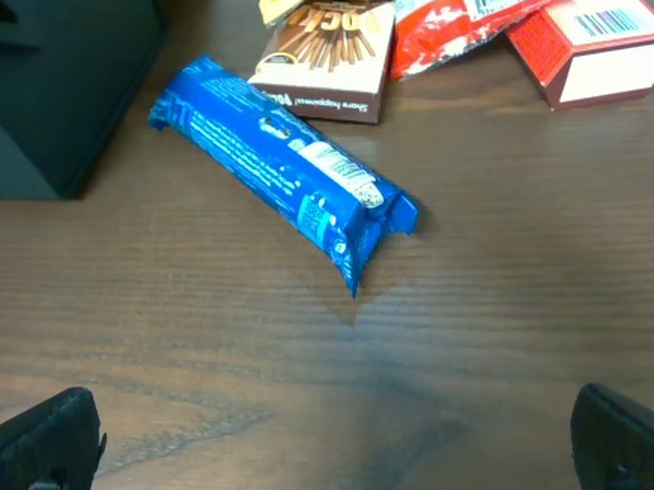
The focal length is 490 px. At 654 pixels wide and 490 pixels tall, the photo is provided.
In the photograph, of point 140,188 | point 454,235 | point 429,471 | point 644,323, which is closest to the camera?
point 429,471

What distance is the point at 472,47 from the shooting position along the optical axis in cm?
29.7

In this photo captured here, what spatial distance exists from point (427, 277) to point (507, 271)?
0.037 meters

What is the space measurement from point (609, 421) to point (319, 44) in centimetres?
26.4

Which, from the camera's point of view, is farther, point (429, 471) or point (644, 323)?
point (644, 323)

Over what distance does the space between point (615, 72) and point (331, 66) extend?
157 millimetres

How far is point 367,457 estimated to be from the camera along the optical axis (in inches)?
7.36

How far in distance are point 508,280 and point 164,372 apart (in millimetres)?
161

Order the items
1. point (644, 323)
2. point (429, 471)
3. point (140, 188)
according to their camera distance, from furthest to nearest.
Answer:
point (140, 188), point (644, 323), point (429, 471)

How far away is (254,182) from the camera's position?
23.8 cm

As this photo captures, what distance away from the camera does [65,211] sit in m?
0.274

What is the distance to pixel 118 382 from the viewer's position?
0.214 m

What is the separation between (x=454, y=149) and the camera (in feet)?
0.900

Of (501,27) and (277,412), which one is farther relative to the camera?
(501,27)

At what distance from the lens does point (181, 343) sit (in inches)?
8.73

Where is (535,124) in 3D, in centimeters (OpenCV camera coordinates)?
(12.1, -7.0, 28.0)

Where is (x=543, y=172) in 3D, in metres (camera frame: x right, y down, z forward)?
(0.116, -0.039, 0.259)

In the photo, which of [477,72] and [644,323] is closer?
[644,323]

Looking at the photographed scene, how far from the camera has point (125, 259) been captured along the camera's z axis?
0.251 m

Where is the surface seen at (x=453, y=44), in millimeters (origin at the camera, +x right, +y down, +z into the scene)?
(76, -121, 294)

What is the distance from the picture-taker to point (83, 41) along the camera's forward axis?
272 millimetres

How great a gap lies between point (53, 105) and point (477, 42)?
242 millimetres

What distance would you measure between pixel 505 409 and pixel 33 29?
0.276m
